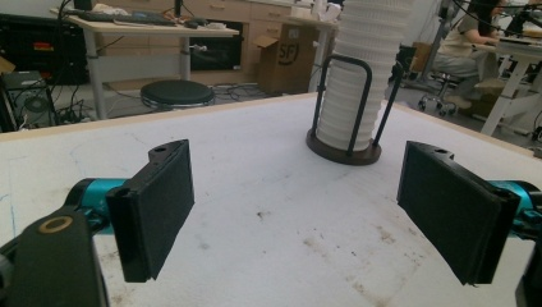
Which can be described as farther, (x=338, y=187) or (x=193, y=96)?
(x=193, y=96)

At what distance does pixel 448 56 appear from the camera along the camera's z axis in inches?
108.24

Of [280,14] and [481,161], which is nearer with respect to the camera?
[481,161]

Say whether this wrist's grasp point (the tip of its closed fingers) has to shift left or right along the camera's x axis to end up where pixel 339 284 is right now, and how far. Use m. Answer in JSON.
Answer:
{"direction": "right", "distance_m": 0.040}

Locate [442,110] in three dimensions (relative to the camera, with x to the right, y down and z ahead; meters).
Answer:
(1.856, -0.461, 2.981)

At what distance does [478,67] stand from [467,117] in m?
0.58

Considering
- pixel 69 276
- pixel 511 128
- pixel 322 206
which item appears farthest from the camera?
pixel 511 128

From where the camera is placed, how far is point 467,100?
2835mm

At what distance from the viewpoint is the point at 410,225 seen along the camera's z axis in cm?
27.0

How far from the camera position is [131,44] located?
1.97m

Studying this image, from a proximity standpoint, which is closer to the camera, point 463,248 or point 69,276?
point 69,276

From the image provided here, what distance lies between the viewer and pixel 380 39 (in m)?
0.31

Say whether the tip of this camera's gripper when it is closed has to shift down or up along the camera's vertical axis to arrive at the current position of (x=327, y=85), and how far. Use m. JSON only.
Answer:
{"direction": "up", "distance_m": 0.097}

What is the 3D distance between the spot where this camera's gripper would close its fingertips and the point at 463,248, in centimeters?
6.1

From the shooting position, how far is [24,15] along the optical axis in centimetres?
200.2

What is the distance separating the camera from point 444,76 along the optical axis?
2935mm

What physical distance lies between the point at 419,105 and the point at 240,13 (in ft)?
7.10

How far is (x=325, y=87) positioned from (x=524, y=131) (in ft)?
10.87

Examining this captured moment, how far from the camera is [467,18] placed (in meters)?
2.50

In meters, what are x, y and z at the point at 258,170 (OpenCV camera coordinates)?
(-0.014, 0.020, 0.324)

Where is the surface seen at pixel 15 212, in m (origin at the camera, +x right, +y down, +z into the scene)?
(-0.205, 0.048, 0.222)

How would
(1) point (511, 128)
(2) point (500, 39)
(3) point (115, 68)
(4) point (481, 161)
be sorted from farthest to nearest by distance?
(1) point (511, 128), (3) point (115, 68), (2) point (500, 39), (4) point (481, 161)

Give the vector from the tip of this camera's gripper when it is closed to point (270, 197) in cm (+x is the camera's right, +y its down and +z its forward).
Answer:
(-1.0, 3.7, 16.8)

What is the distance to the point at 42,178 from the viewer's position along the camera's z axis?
0.859 ft

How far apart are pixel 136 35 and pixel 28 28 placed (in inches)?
58.05

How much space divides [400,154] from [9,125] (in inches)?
60.61

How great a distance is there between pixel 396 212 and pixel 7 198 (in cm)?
35.7
